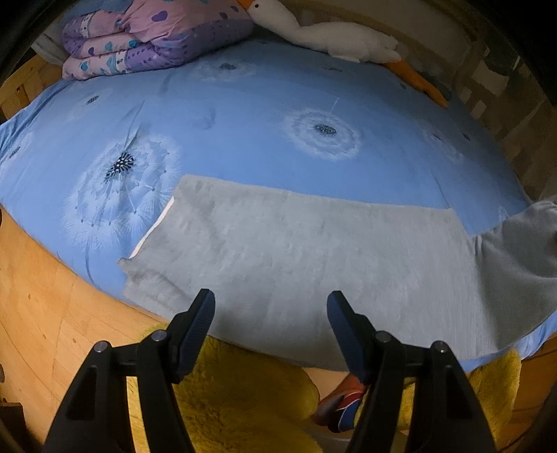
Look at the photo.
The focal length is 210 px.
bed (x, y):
<244, 115>
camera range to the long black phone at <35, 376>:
not in this picture
